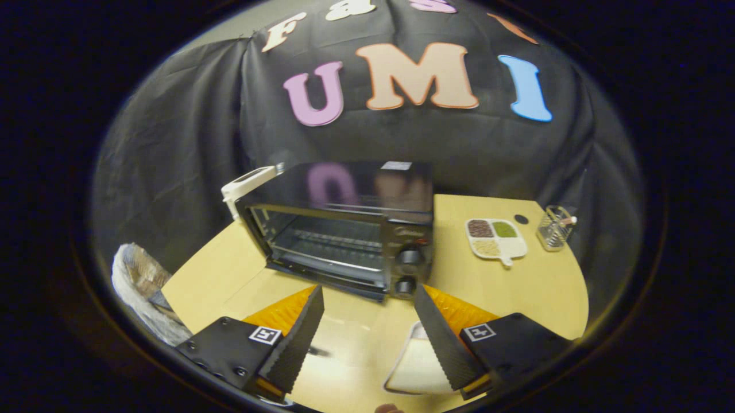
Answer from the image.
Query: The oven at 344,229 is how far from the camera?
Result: 40.1 centimeters
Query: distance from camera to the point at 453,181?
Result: 59.6 centimeters
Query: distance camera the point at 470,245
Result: 37.9 centimeters
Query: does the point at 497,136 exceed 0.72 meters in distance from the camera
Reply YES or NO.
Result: NO
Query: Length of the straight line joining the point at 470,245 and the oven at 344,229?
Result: 28.5 centimeters
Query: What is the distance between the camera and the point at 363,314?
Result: 27.0 centimeters
